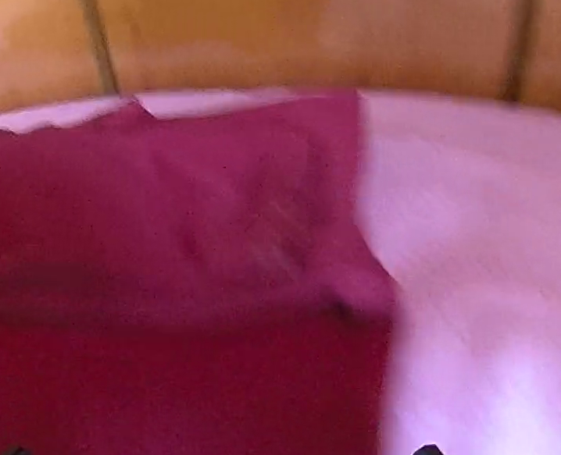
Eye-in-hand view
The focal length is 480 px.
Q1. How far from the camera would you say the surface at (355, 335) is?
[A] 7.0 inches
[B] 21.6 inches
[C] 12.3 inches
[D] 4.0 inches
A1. [A]

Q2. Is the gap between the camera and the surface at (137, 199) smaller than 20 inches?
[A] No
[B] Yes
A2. [B]

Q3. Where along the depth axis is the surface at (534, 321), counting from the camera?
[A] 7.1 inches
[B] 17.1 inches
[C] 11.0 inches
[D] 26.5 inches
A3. [A]

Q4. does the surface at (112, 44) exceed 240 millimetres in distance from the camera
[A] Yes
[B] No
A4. [A]

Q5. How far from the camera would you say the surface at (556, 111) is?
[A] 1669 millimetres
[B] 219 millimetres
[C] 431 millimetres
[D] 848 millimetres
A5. [C]

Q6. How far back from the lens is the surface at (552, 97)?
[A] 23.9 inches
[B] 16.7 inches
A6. [B]

